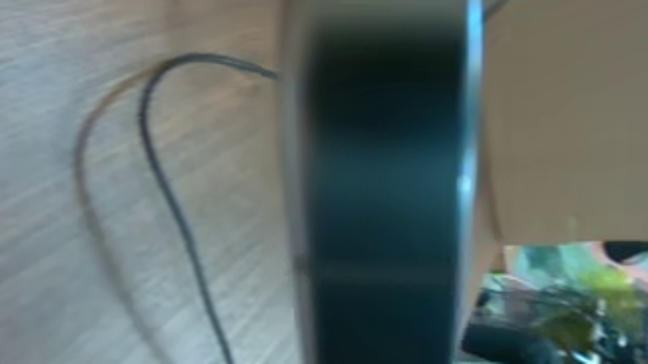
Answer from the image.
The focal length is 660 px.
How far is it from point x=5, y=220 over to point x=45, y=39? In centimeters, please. 7.7
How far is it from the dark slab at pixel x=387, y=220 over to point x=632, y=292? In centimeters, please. 250.3
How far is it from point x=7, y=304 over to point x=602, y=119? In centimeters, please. 74.4
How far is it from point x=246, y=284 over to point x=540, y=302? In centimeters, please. 206.8
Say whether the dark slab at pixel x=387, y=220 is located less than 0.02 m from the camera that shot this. no
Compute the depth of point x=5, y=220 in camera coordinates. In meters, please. 0.260
